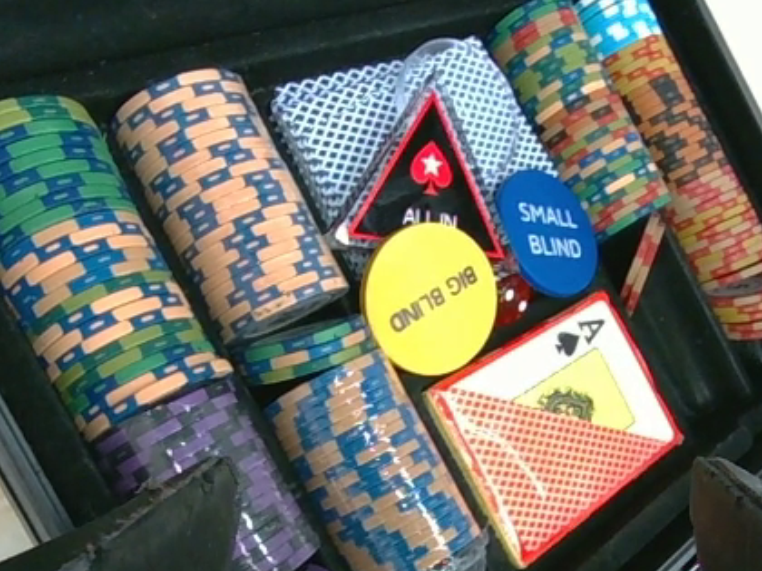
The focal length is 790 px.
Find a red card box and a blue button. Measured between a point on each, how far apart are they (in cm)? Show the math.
Red card box: pixel (552, 428), depth: about 26.8 cm
Blue button: pixel (545, 232), depth: about 28.2 cm
Offset across the image: about 6.9 cm
Depth offset = 28.2 - 26.8 = 1.4 cm
Straight-line distance = sqrt(offset across the image^2 + depth offset^2) = sqrt(6.9^2 + 1.4^2) = 7.0 cm
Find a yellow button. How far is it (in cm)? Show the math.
Pixel: (429, 298)
Edge pixels: (430, 223), (430, 376)
Size in pixels = 376 - 223 = 153 px
Physical size: about 4.8 cm
Distance from the camera = focal length * physical size / size in pixels = 790 * 4.8 / 153 = 24.8 cm
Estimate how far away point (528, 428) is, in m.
0.26
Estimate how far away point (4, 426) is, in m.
0.16
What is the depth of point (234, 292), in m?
0.21
